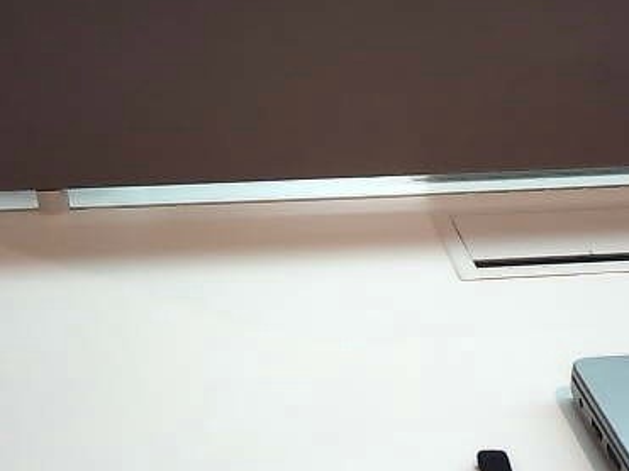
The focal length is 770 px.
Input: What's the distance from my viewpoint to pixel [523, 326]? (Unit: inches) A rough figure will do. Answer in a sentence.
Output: In this image, the depth of pixel [523, 326] is roughly 18in.
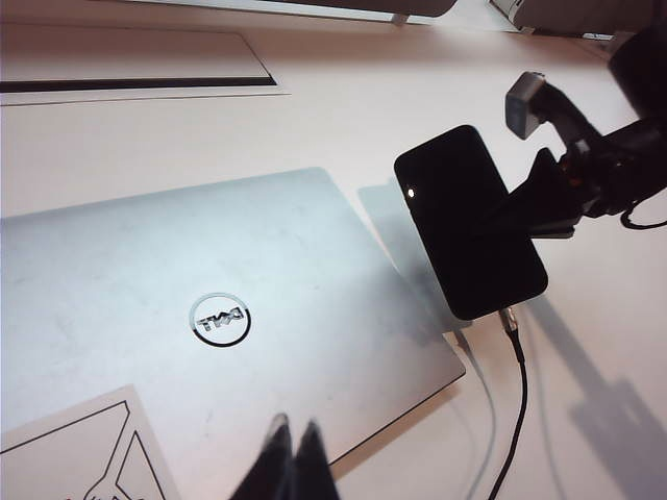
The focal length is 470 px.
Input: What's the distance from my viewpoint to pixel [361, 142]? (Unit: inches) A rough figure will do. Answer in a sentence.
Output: In this image, the depth of pixel [361, 142] is roughly 21in.
